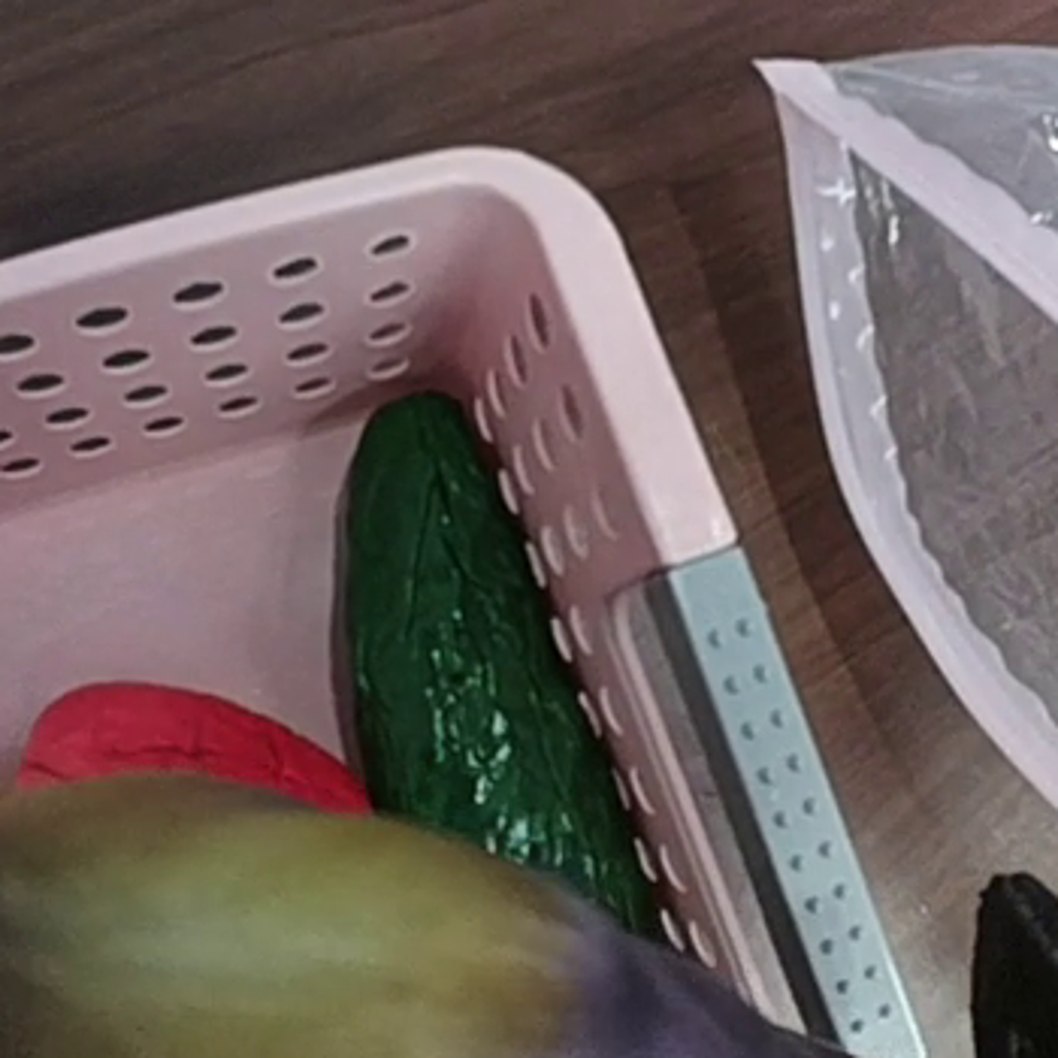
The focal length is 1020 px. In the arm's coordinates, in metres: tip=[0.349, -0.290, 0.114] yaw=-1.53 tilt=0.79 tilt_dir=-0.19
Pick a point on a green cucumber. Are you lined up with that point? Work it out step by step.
Green cucumber: pixel (485, 754)
Spot straight below the gripper: (537, 867)
Gap right in the image ≈ -0.009 m
Gap up in the image ≈ 0.018 m
Image right, in the arm's axes = (cos(yaw), sin(yaw)) = (cos(-1.53), sin(-1.53)) = (0.041, -0.999)
Image up, in the arm's axes = (-sin(yaw), cos(yaw)) = (0.999, 0.041)
Move = gap right * image right + gap up * image up = -0.009 * (0.041, -0.999) + 0.018 * (0.999, 0.041) = (0.018, 0.010) m
New position = tip + move = (0.349, -0.290) + (0.018, 0.010) = (0.367, -0.280) m
Length of the move = sqrt(0.018^2 + 0.010^2) = 0.021 m
Lined up (within 0.02 m)? 0.021 >= 0.02, so no
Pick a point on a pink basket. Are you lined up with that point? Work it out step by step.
Pink basket: pixel (22, 482)
Spot straight below the gripper: (537, 867)
Gap right in the image ≈ -0.101 m
Gap up in the image ≈ 0.062 m
Image right, in the arm's axes = (cos(yaw), sin(yaw)) = (cos(-1.53), sin(-1.53)) = (0.041, -0.999)
Image up, in the arm's axes = (-sin(yaw), cos(yaw)) = (0.999, 0.041)
Move = gap right * image right + gap up * image up = -0.101 * (0.041, -0.999) + 0.062 * (0.999, 0.041) = (0.058, 0.103) m
New position = tip + move = (0.349, -0.290) + (0.058, 0.103) = (0.407, -0.187) m
Length of the move = sqrt(0.058^2 + 0.103^2) = 0.118 m
Lined up (within 0.02 m)? 0.118 >= 0.02, so no
